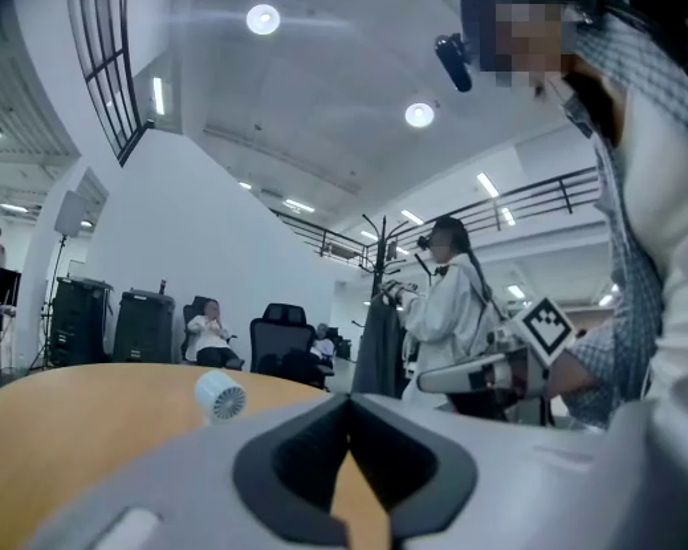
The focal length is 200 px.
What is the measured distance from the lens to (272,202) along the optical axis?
4.456 meters

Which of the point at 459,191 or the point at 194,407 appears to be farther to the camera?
the point at 459,191

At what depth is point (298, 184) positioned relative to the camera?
13.447 feet

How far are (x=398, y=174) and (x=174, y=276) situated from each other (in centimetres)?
375.3

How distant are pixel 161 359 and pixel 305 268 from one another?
1.854 metres

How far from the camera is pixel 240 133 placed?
10.008 ft

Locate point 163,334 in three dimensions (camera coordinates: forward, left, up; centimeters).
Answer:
(127.7, 152.1, -46.2)

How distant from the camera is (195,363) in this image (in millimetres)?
1388

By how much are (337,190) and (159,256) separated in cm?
345.8

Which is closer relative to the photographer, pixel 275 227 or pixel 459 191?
pixel 275 227

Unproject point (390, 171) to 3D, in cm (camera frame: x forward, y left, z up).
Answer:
(358.4, -87.1, 195.8)

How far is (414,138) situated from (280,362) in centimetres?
363.1

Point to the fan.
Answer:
[219,394]

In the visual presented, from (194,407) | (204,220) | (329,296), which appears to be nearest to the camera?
(194,407)

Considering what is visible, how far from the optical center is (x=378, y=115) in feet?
8.824

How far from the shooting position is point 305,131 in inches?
120.56

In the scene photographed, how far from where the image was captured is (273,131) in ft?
10.092

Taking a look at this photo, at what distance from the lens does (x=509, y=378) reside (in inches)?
7.07
